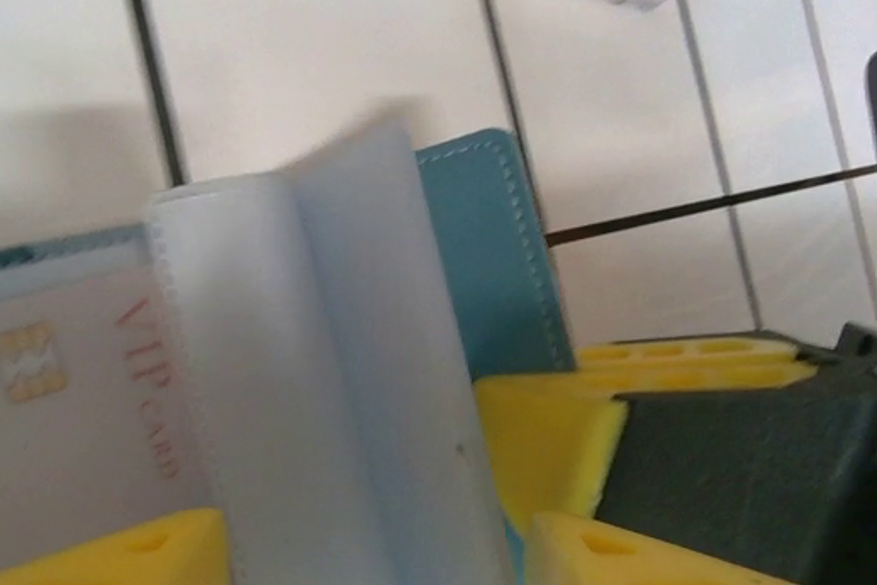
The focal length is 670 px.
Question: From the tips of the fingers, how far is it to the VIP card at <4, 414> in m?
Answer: around 0.061m

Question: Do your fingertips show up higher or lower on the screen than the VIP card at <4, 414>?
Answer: lower

